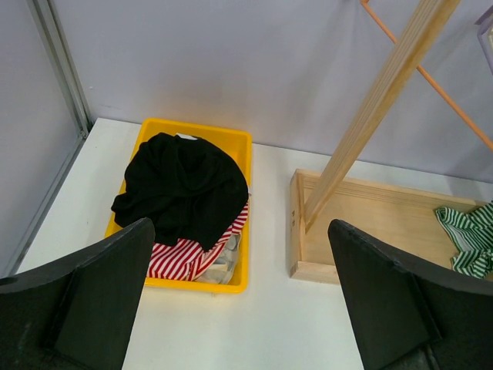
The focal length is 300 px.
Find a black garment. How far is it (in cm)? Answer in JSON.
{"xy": [186, 185], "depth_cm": 44.6}
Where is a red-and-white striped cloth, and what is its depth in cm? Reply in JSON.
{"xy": [183, 261], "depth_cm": 46.6}
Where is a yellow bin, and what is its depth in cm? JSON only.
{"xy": [235, 142], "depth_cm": 71.4}
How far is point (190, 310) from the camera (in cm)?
51.3
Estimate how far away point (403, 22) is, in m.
0.511
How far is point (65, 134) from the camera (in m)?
0.672
